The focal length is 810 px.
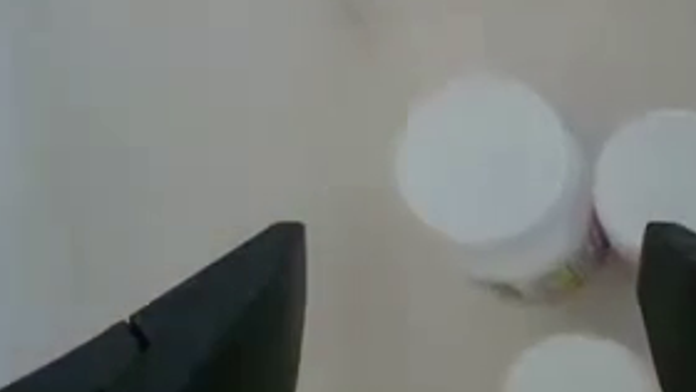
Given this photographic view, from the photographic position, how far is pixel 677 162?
0.185m

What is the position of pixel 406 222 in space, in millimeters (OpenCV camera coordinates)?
(21, 9, 293)

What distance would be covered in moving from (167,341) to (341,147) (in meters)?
0.241

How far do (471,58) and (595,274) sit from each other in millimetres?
92

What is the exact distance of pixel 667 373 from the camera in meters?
0.097

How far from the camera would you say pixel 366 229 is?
0.299 m

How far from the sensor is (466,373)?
272 millimetres

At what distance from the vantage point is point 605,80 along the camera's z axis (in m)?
0.281

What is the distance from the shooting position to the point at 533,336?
26.9 cm

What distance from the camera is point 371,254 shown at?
0.296m

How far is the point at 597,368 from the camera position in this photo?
0.629 ft

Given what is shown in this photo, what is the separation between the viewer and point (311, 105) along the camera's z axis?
0.323 metres

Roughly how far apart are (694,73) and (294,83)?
14.4 cm

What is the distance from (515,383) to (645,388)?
30 mm

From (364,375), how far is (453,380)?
0.032 m

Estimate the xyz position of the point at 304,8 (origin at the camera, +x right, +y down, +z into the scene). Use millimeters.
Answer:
(-17, -73, 306)

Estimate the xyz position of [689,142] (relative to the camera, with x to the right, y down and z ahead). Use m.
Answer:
(0.080, -0.013, 0.186)
